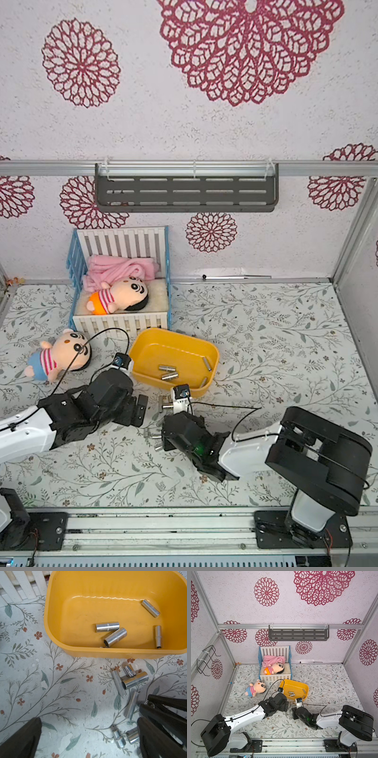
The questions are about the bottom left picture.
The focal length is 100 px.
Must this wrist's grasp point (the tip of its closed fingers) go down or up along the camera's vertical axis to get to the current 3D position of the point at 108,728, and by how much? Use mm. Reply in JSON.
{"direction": "down", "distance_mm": 54}

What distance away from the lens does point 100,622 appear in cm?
22.5

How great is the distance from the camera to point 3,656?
200mm

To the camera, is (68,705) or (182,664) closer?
(68,705)

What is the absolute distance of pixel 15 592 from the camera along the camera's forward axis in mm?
213

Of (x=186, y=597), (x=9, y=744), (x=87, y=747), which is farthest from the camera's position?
(x=186, y=597)

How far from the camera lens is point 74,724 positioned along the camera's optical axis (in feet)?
0.59

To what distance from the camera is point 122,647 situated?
0.707 ft

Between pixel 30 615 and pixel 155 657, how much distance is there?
0.27m

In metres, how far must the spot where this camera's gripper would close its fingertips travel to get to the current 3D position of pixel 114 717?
0.11

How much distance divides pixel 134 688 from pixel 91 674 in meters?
0.09

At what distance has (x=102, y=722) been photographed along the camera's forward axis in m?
0.18

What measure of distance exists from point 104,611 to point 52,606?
0.357 ft

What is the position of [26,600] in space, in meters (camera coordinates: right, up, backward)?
(-0.152, 0.134, -0.233)

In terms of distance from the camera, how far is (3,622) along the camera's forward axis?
8.54 inches

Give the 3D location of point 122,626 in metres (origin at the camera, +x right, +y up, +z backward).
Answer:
(0.062, 0.078, -0.226)

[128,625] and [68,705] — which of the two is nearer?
[68,705]

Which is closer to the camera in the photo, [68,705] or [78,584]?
[68,705]

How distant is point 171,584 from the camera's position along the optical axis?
0.21 meters

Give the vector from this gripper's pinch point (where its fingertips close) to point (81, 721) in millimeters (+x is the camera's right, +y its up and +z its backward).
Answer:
(-19, -43, -88)

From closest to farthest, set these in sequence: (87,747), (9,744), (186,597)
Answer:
(9,744) → (87,747) → (186,597)

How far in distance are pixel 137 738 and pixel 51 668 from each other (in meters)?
0.19

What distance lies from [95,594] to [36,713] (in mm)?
257

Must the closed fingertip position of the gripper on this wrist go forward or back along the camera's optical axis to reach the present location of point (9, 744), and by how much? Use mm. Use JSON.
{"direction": "back", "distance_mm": 33}

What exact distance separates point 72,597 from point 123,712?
0.25 metres

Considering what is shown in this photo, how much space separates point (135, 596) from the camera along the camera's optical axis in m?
0.24

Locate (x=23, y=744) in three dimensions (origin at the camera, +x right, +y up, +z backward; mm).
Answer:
(-48, -52, -72)
